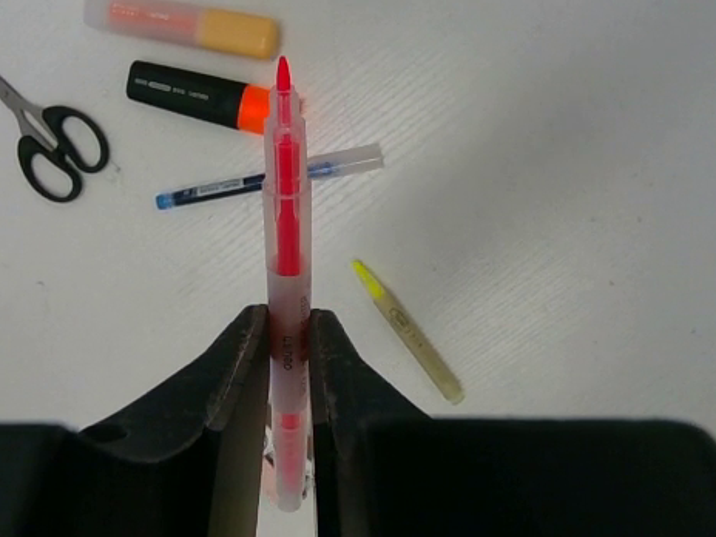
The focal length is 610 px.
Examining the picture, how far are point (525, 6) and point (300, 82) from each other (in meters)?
0.133

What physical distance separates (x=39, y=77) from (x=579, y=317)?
363 mm

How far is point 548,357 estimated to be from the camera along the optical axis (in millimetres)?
372

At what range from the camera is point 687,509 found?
0.033 meters

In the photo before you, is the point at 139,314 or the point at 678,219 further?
the point at 139,314

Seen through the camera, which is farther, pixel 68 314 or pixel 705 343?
pixel 68 314

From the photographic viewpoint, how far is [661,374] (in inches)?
14.55

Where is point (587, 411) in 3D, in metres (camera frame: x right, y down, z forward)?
(0.138, 0.086, 0.377)

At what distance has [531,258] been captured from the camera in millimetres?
362

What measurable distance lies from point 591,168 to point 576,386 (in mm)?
130

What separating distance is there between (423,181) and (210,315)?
0.158 m

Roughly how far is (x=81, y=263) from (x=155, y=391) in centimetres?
32.9

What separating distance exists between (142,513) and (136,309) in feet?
1.176

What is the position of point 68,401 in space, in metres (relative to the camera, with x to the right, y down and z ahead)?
(-0.198, 0.092, 0.401)

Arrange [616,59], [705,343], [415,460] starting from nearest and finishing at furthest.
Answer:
[415,460] → [616,59] → [705,343]

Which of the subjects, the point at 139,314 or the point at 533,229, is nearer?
the point at 533,229

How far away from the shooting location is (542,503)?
0.033 metres

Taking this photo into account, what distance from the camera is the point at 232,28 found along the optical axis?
1.096 feet

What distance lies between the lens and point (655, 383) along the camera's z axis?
1.217 ft

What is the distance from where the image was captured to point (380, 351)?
0.379m

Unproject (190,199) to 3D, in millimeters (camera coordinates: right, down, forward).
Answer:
(-103, -42, 365)

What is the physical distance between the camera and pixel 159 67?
1.137 feet

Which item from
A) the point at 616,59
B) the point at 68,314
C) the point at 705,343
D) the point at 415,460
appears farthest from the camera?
the point at 68,314
